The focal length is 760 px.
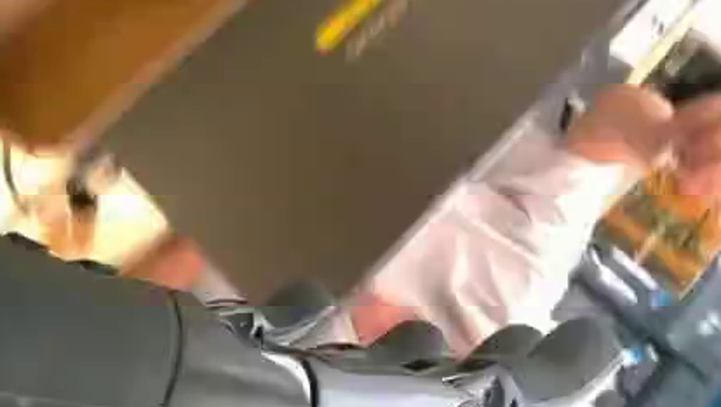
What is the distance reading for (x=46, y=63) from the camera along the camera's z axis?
320mm

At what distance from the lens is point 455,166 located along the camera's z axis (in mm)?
404

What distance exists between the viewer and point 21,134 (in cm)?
30.9

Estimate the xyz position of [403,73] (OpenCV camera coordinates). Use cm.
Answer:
(2.6, -7.7, 44.1)

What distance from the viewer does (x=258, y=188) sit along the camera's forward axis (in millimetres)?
432

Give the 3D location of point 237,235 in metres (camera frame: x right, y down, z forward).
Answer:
(-0.067, 0.017, 0.423)

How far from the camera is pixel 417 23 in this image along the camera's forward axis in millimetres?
455

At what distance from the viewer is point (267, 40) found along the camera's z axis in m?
0.482

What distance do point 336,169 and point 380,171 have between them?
0.025 m

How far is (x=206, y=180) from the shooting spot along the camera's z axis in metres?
0.444

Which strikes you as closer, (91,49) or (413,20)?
(91,49)

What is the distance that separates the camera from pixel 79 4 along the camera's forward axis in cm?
32.8

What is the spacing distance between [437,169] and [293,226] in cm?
8.4

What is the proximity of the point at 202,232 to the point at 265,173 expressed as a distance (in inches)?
1.87

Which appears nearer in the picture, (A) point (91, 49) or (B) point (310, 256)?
(A) point (91, 49)

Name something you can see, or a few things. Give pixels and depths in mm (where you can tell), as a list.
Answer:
- card [667, 220]
- laptop lid [373, 54]: 455 mm

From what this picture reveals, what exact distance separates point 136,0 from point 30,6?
4.6 centimetres
